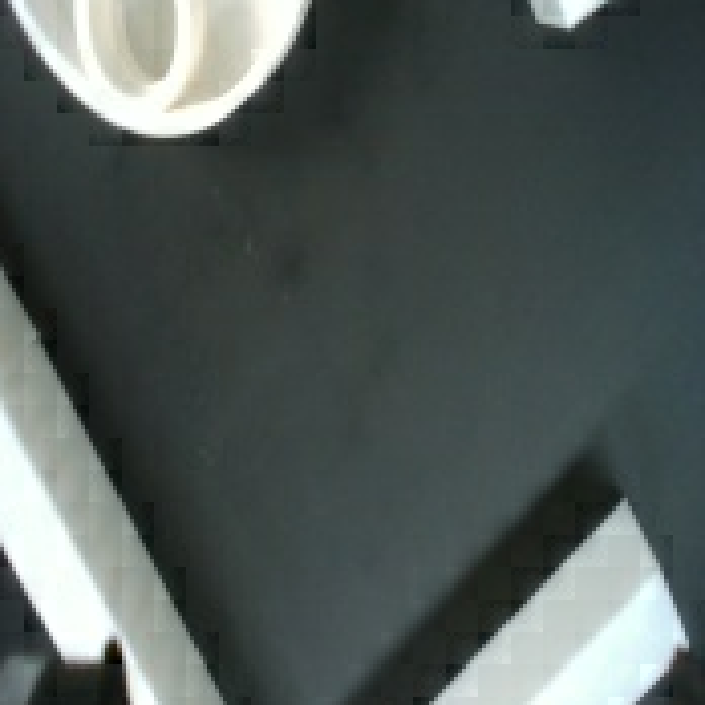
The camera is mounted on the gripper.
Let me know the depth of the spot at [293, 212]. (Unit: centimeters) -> About 22.1 cm.
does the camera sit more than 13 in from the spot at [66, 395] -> No.
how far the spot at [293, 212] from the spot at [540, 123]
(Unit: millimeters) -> About 85 mm.
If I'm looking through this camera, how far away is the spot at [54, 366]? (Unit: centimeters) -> About 23.3 cm.
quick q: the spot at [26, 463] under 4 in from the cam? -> No.
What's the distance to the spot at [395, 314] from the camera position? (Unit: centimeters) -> About 22.6 cm.
